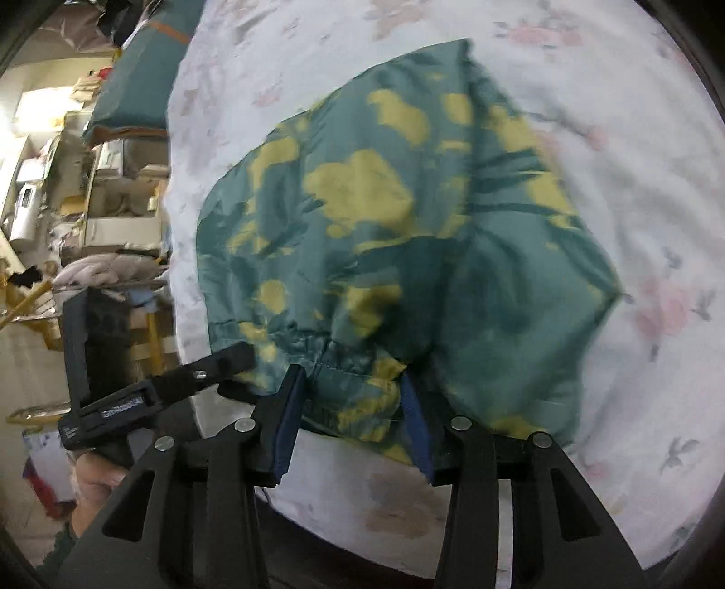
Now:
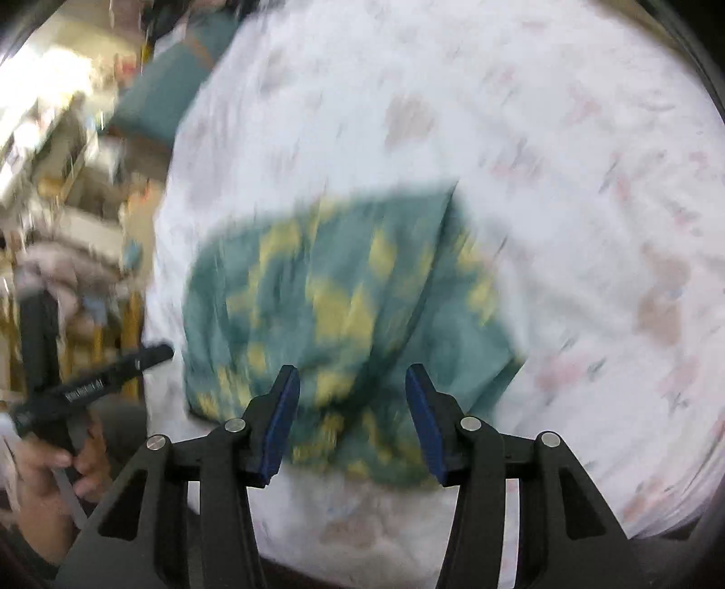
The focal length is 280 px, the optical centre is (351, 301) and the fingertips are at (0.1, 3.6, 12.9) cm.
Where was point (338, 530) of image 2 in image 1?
[387, 517]
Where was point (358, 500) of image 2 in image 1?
[405, 485]
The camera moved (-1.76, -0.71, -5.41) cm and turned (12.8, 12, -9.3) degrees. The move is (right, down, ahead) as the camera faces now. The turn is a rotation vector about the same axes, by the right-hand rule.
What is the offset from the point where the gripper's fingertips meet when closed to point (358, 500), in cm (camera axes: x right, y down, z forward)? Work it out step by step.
Match in image 1: (405, 485)
Lens distortion: too large to triangulate
Depth by eye ≈ 16.2 cm
Right of the camera ≈ 0.5 cm
Down from the camera ≈ 14.2 cm
From the fingertips = (right, down, depth) − fingertips = (0.5, 14.2, 16.2) − (0.1, 3.6, 12.9) = (0.4, 10.6, 3.3) cm
Between the fingers? no
